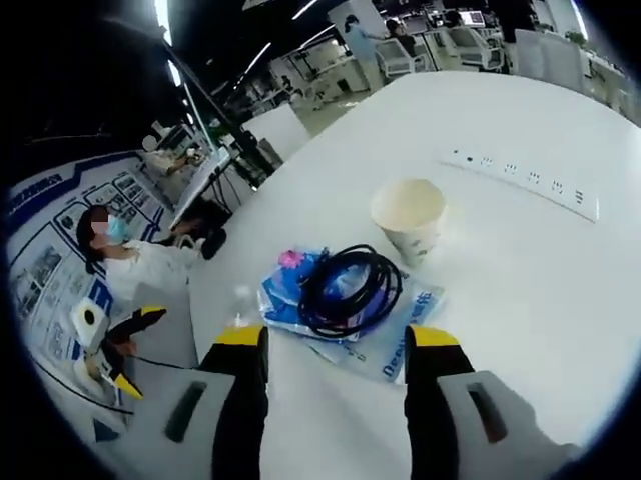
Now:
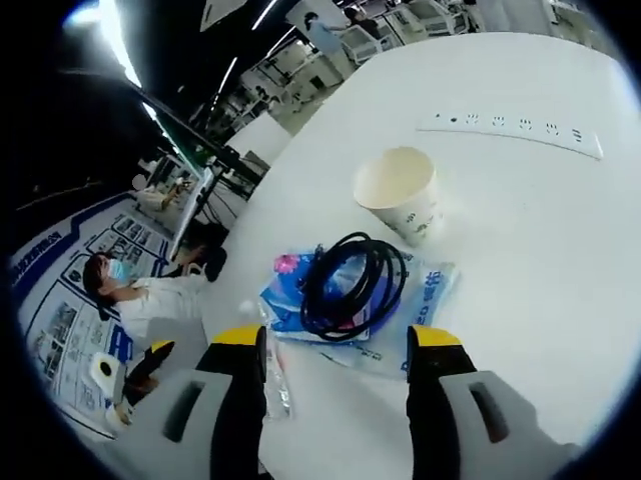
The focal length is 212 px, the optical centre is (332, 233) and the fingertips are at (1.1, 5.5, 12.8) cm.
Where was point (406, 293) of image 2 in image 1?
[398, 306]
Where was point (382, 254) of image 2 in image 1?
[384, 269]
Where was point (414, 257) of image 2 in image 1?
[409, 276]
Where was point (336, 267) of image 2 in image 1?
[338, 272]
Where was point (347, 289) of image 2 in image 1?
[347, 293]
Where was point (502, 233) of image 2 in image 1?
[491, 271]
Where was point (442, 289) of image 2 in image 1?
[430, 309]
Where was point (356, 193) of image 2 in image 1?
[372, 212]
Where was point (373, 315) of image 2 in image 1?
[365, 320]
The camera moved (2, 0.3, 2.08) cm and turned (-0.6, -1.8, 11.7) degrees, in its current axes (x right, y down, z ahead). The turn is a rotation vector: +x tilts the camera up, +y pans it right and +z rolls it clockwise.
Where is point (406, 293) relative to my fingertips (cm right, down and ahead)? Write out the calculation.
Match in image 1: (398, 306)
Lens distortion: too large to triangulate
Depth by eye: about 18.0 cm
Right of the camera: about 6.8 cm
Down from the camera: about 5.5 cm
From the fingertips = (right, down, depth) - fingertips = (6.8, 5.5, 18.0) - (1.1, 5.5, 12.8) = (5.7, 0.0, 5.2) cm
Between the fingers? no
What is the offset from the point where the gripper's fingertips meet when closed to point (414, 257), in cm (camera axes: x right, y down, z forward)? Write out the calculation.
Match in image 1: (409, 276)
Lens distortion: too large to triangulate
Depth by eye: about 19.3 cm
Right of the camera: about 7.9 cm
Down from the camera: about 2.4 cm
From the fingertips = (right, down, depth) - fingertips = (7.9, 2.4, 19.3) - (1.1, 5.5, 12.8) = (6.8, -3.1, 6.5) cm
Between the fingers? no
